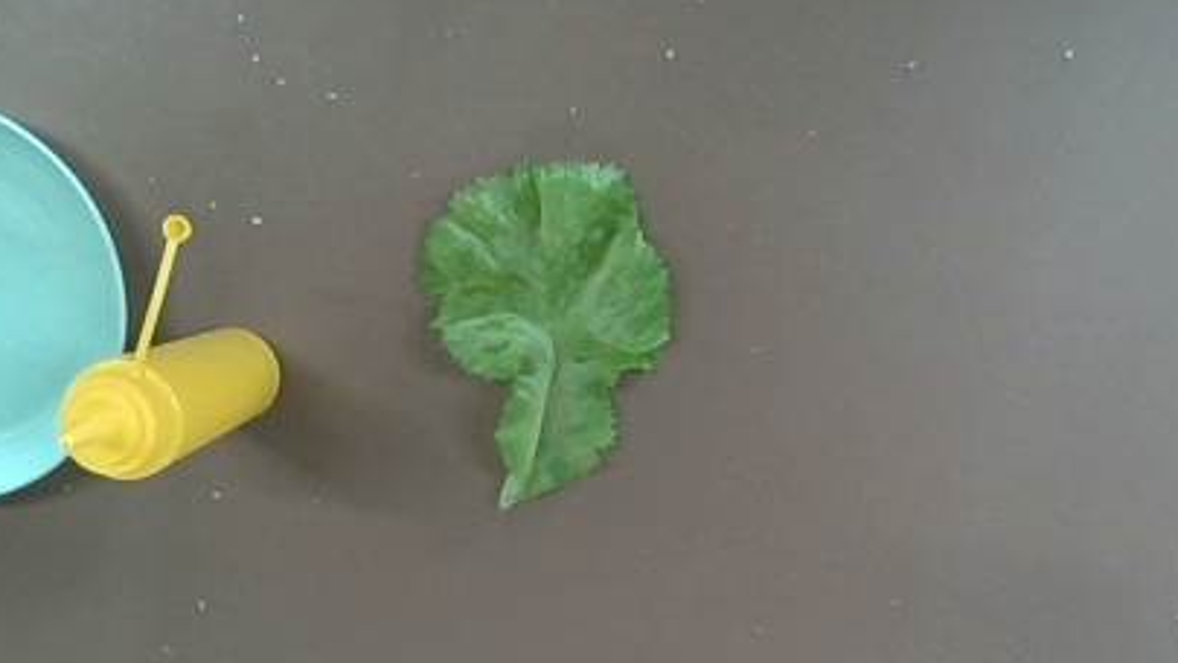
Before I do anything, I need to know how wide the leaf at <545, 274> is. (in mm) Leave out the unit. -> 109
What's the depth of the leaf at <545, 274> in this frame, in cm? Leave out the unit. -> 54.4
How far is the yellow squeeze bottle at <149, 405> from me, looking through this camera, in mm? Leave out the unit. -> 419
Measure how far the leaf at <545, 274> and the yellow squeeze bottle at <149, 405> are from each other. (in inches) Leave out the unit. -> 8.0
